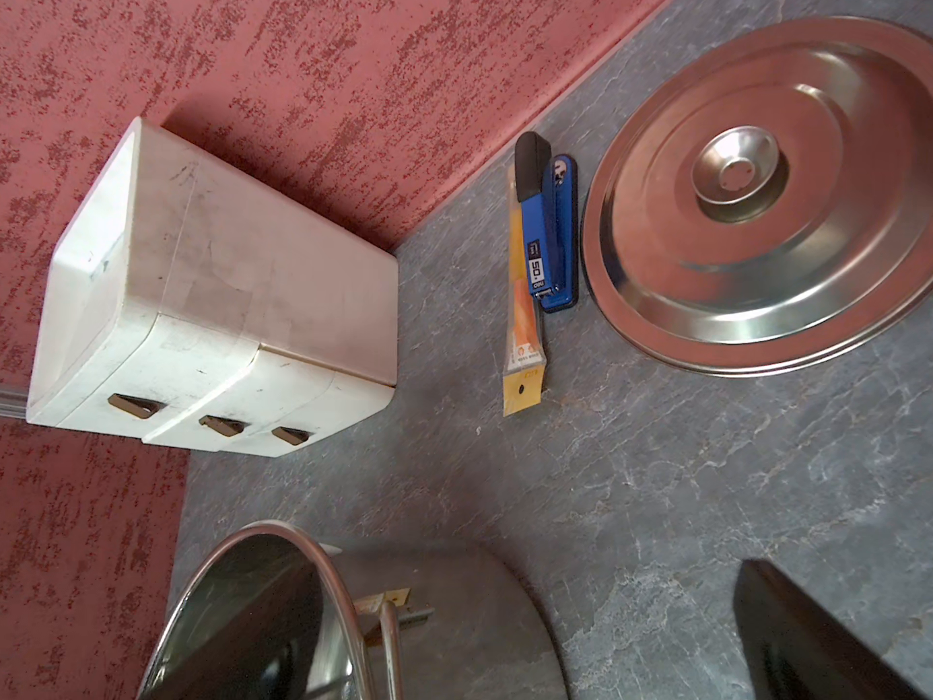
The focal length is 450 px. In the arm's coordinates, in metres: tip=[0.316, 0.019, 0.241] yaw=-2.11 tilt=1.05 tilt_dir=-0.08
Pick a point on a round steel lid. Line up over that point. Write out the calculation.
Round steel lid: at (787, 201)
Where the gripper would land: (766, 571)
Offset right in the image ≈ 0.057 m
Offset up in the image ≈ 0.207 m
Image right, in the arm's axes = (cos(yaw), sin(yaw)) = (cos(-2.11), sin(-2.11)) = (-0.513, -0.858)
Image up, in the arm's axes = (-sin(yaw), cos(yaw)) = (0.858, -0.513)
Move = offset right × image right + offset up × image up = 0.057 × (-0.513, -0.858) + 0.207 × (0.858, -0.513) = (0.148, -0.155) m
Target = tip + move = (0.316, 0.019) + (0.148, -0.155) = (0.464, -0.136) m
Length of the move = √(0.148² + (-0.155)²) = 0.214 m
Lined up before moving (within 0.02 m)? 0.214 ≥ 0.02, so no
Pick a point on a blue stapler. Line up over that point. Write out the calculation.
Blue stapler: at (544, 176)
Where the gripper would land: (766, 571)
Offset right in the image ≈ -0.112 m
Offset up in the image ≈ 0.292 m
Image right, in the arm's axes = (cos(yaw), sin(yaw)) = (cos(-2.11), sin(-2.11)) = (-0.513, -0.858)
Image up, in the arm's axes = (-sin(yaw), cos(yaw)) = (0.858, -0.513)
Move = offset right × image right + offset up × image up = -0.112 × (-0.513, -0.858) + 0.292 × (0.858, -0.513) = (0.308, -0.054) m
Target = tip + move = (0.316, 0.019) + (0.308, -0.054) = (0.624, -0.035) m
Length of the move = √(0.308² + (-0.054)²) = 0.313 m
Lined up before moving (within 0.02 m)? 0.313 ≥ 0.02, so no
